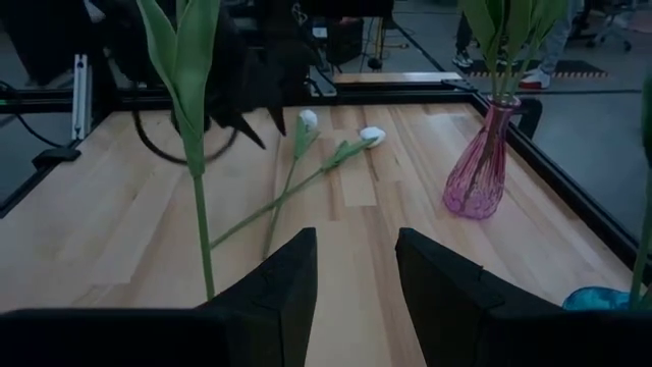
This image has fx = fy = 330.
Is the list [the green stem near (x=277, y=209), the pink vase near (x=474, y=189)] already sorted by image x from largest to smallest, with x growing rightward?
no
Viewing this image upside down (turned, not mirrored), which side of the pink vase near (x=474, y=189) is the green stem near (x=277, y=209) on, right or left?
right
